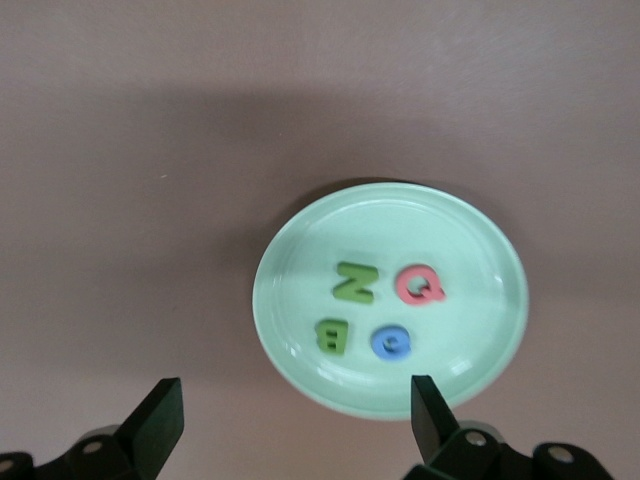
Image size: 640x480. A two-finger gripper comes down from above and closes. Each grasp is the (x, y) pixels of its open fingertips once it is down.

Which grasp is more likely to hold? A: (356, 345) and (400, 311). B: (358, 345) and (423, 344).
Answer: B

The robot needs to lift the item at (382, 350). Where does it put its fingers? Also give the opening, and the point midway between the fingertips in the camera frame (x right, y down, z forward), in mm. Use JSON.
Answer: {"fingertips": [[357, 342], [424, 338]], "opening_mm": 54, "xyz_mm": [56, 81, 319]}

